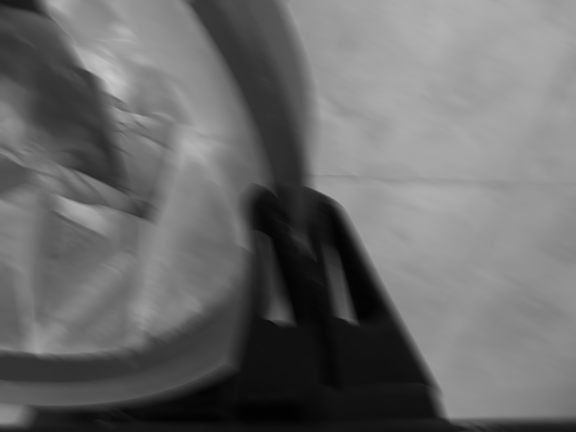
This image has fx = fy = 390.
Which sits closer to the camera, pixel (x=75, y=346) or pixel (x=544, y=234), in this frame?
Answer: pixel (x=75, y=346)
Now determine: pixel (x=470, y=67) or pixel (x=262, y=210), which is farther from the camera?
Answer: pixel (x=470, y=67)
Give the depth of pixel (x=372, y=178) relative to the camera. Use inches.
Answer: approximately 18.4 inches
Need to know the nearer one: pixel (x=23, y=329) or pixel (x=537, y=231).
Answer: pixel (x=23, y=329)
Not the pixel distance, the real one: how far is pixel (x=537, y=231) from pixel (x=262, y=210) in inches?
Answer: approximately 21.2 inches
